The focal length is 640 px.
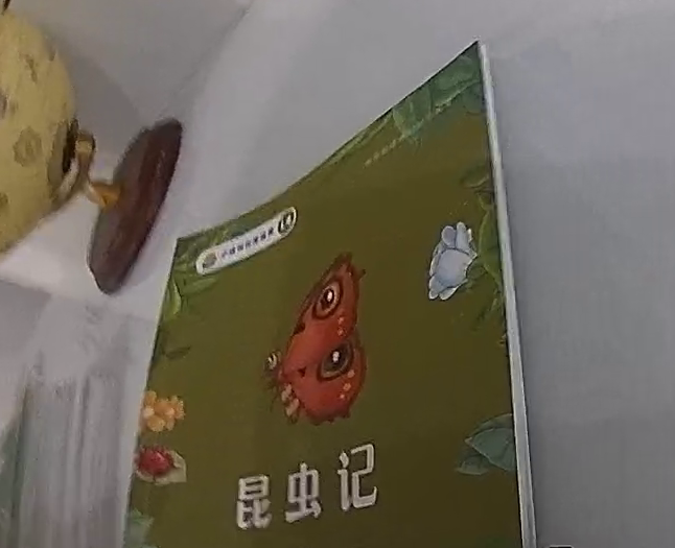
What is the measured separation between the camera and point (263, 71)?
0.361 metres

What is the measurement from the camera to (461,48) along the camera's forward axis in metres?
0.207

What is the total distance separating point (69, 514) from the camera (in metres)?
0.329

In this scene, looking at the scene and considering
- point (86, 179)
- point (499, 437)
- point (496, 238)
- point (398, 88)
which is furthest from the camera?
point (86, 179)

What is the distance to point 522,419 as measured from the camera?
128mm

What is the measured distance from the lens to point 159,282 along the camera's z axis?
38.0cm

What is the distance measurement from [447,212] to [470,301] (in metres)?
0.031

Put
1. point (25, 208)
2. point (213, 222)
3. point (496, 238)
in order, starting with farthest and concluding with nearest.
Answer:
1. point (25, 208)
2. point (213, 222)
3. point (496, 238)

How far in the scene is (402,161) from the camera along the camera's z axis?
0.197 meters

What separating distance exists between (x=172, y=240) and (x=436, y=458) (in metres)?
0.285

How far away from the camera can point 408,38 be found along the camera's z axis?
0.786 ft

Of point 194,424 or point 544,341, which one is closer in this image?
point 544,341

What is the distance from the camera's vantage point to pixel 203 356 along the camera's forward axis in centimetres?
22.2

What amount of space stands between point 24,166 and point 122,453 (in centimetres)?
19.0

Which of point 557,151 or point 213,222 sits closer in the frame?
point 557,151

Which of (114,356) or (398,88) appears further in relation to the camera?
(114,356)

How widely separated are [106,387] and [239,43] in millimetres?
246

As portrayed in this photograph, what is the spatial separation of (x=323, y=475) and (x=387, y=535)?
2.6 centimetres

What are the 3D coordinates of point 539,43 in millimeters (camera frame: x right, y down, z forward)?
(56, -70, 175)

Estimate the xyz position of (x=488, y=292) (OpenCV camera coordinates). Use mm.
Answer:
(35, 4, 149)

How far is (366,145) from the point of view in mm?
219

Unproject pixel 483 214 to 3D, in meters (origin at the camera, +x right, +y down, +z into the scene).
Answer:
(0.036, -0.016, 0.161)
